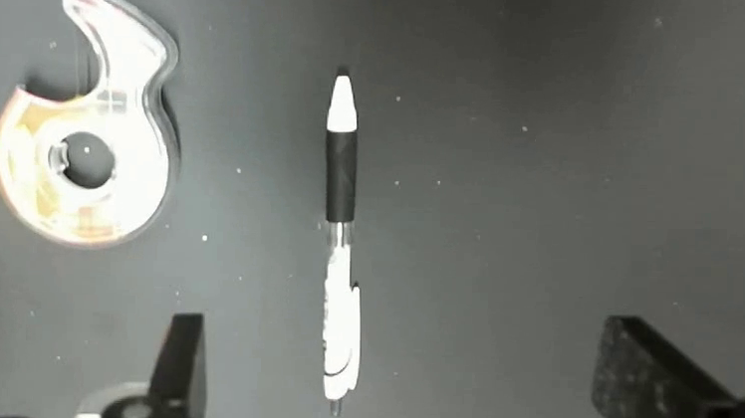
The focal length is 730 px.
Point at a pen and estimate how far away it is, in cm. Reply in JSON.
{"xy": [342, 296], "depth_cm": 29.7}
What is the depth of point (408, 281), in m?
0.296
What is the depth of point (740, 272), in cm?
29.4
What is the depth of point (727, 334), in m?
0.303
